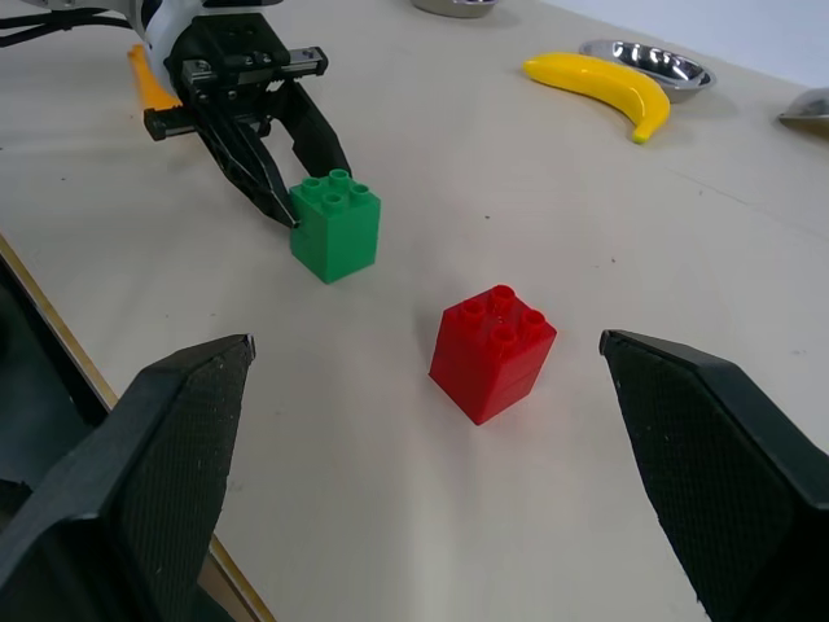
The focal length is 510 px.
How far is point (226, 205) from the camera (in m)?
0.29
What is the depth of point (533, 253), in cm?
28.6
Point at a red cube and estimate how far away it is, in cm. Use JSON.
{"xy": [494, 350], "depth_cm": 17.7}
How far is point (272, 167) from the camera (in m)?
0.24
